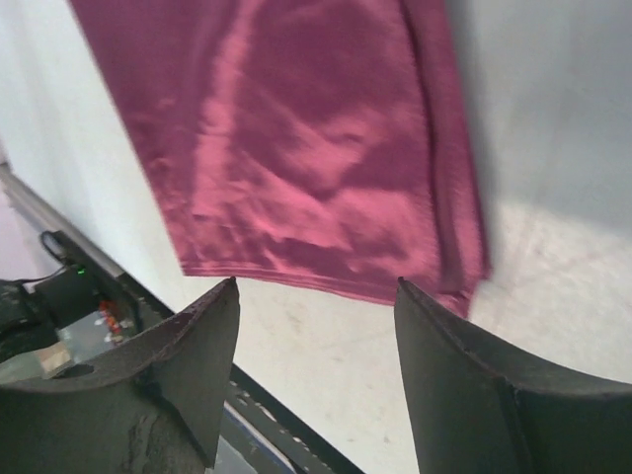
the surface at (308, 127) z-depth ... 0.203 m.
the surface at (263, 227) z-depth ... 0.260 m.
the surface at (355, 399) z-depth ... 0.280 m.
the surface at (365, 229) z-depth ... 0.204 m.
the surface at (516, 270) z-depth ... 0.166 m.
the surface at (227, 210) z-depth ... 0.280 m.
